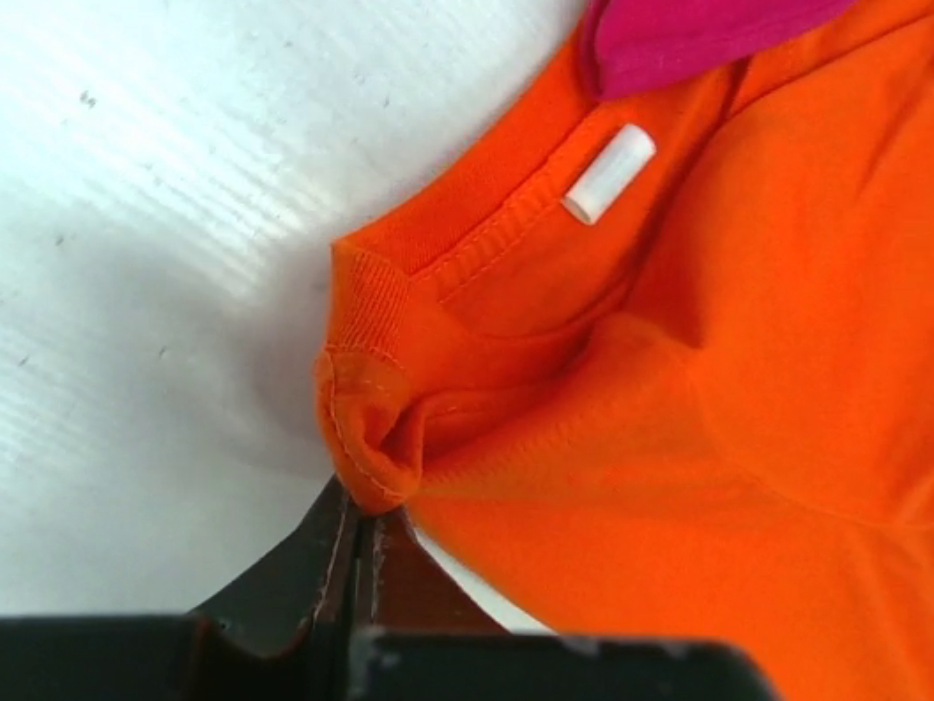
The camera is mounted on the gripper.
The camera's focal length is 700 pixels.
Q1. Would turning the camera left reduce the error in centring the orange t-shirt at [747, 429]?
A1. no

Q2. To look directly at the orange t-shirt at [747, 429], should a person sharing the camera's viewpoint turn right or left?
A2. right

